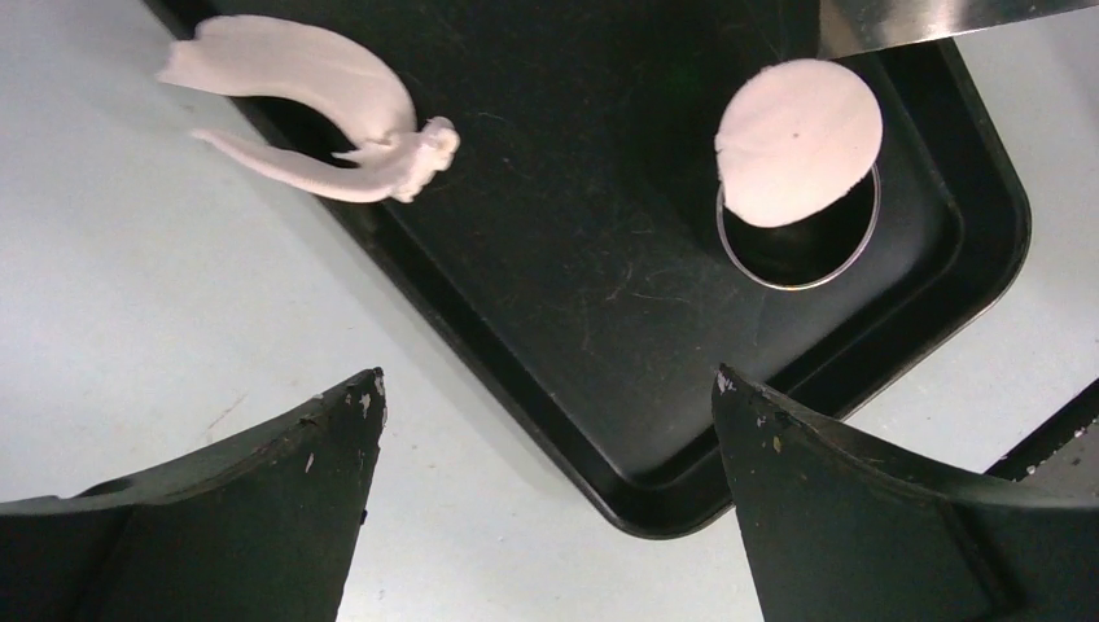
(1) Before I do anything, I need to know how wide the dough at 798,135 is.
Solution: 0.065 m.
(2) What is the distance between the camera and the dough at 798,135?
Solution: 0.211 m.
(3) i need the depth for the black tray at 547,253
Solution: 0.251 m.
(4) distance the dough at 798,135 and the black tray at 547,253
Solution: 0.112 m.
